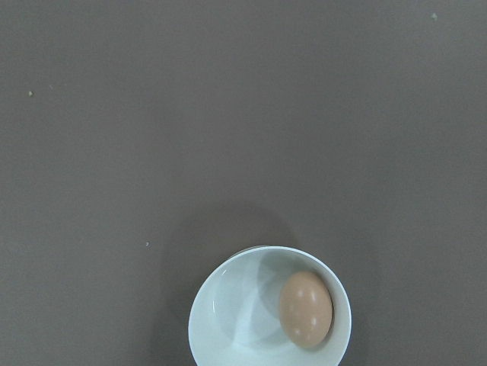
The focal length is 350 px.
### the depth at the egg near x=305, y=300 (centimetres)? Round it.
28 cm

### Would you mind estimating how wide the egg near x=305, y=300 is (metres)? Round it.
0.04 m

